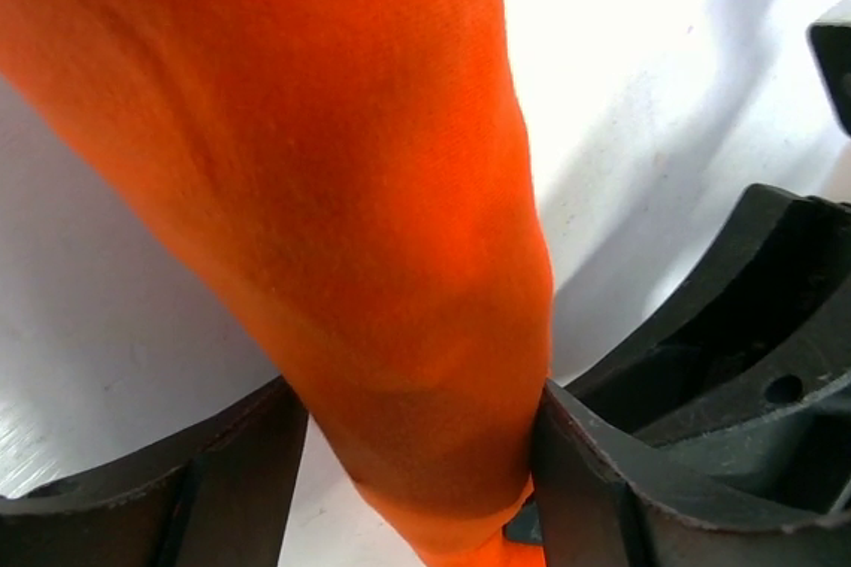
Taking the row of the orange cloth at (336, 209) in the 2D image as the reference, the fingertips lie below it.
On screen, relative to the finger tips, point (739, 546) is lower.
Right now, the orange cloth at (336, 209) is 7 cm from the gripper tips.
